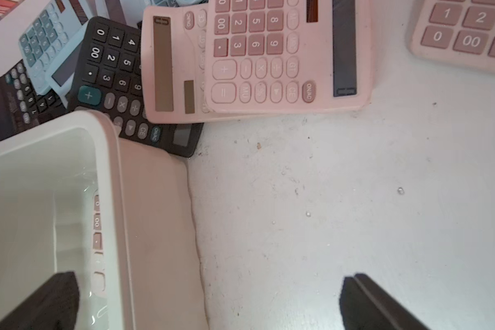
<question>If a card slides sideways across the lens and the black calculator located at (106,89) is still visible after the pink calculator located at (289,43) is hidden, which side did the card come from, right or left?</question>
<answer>right</answer>
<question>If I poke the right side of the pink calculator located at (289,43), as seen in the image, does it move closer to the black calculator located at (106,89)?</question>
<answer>yes</answer>
